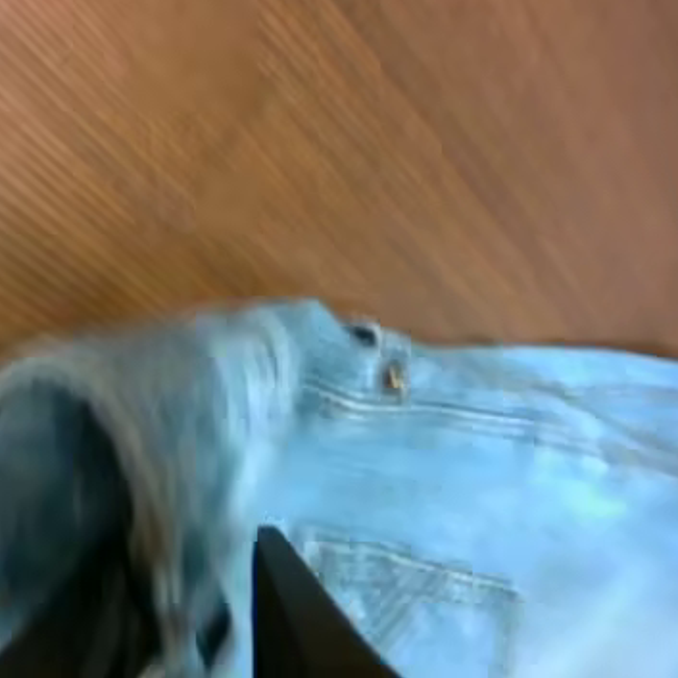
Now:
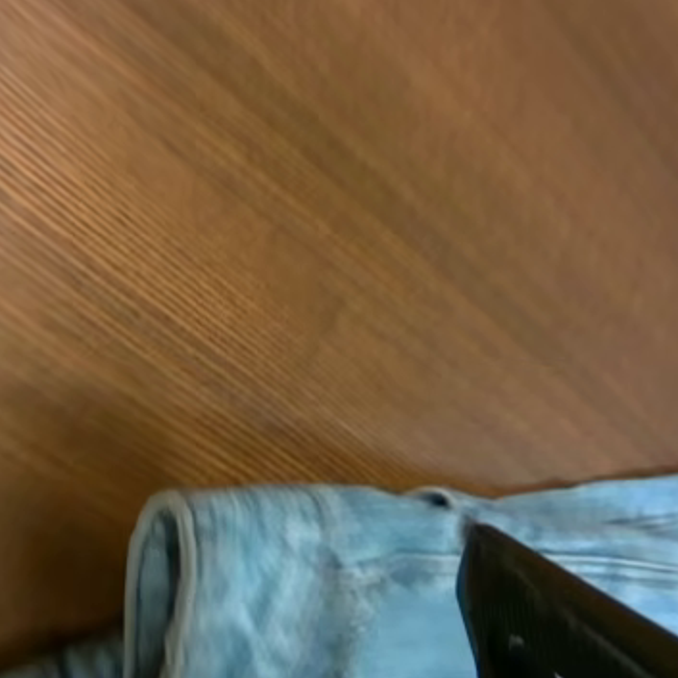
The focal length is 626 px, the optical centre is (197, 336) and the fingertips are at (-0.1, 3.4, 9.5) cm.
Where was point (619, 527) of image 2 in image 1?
[539, 392]
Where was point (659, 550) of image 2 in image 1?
[570, 419]
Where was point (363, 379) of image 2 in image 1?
[288, 189]
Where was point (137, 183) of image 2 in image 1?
out of view
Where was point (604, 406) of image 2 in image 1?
[541, 269]
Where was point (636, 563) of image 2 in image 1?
[550, 429]
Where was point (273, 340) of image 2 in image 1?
[178, 116]
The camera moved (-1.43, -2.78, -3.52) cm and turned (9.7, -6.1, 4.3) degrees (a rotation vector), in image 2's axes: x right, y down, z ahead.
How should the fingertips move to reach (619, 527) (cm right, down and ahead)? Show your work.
In image 1: (539, 392)
Lens distortion: small
Corrected for the turn = (539, 392) rotated by (-9.7, 6.1, -4.3) degrees = (651, 478)
Parallax in y = 478 - 527 = -49 px
Pixels from centre = 478 - 336 = 142 px
Depth = (focal length * move down - pixels from centre * move ahead) / parallax = (626 * (-2.78) - 142 * (-3.52)) / (-49) = (-1740.28 - (-499.84)) / (-49) = -1240.44 / (-49) = 25.3 cm
Right of the camera: about 17.3 cm
Down from the camera: about 7.8 cm
From the fingertips = (right, down, depth) - fingertips = (17.3, 7.8, 25.3) - (-0.1, 3.4, 9.5) = (17.4, 4.4, 15.8) cm
Between the fingers? no
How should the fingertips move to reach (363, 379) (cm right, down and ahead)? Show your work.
In image 1: (288, 189)
Lens distortion: small
Corrected for the turn = (288, 189) rotated by (-9.7, 6.1, -4.3) degrees = (347, 287)
Parallax in y = 287 - 379 = -92 px
Pixels from centre = 287 - 336 = -49 px
Depth = (focal length * move down - pixels from centre * move ahead) / parallax = (626 * (-2.78) - (-49) * (-3.52)) / (-92) = (-1740.28 - 172.48) / (-92) = -1912.76 / (-92) = 20.8 cm
Right of the camera = (x - centre x) * depth / focal length = (363 - 197) * 20.8 / 626 = 5.5 cm
Down from the camera = (y - centre y) * depth / focal length = (379 - 336) * 20.8 / 626 = 1.4 cm
From the fingertips = (right, down, depth) - fingertips = (5.5, 1.4, 20.8) - (-0.1, 3.4, 9.5) = (5.6, -2.0, 11.3) cm
Between the fingers? no
